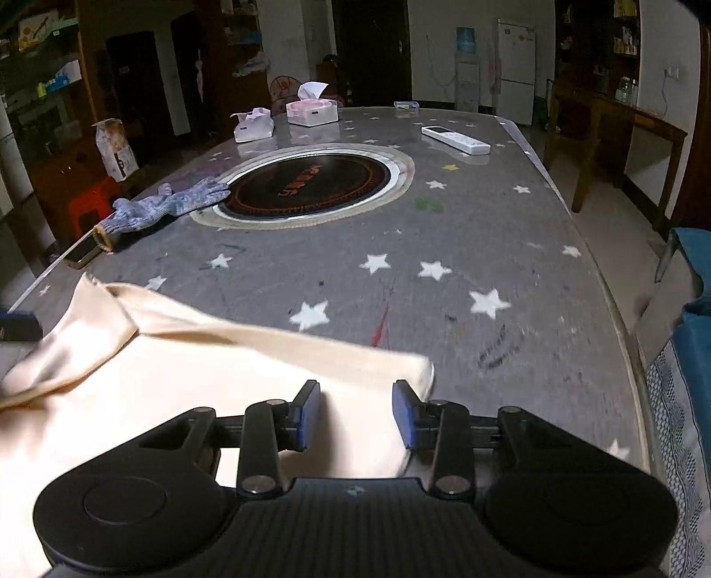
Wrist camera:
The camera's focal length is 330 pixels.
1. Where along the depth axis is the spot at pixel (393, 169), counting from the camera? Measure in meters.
approx. 0.427 meters
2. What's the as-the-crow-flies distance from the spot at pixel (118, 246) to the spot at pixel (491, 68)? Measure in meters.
approx. 4.668 meters
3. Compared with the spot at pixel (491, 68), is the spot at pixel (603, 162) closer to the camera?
yes
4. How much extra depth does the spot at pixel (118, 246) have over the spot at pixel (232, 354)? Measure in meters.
approx. 0.150 meters
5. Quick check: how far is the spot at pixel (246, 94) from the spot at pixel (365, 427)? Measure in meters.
approx. 4.198 meters
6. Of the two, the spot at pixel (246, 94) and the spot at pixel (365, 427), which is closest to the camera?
the spot at pixel (365, 427)
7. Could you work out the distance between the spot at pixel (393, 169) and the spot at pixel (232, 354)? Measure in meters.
approx. 0.345 meters
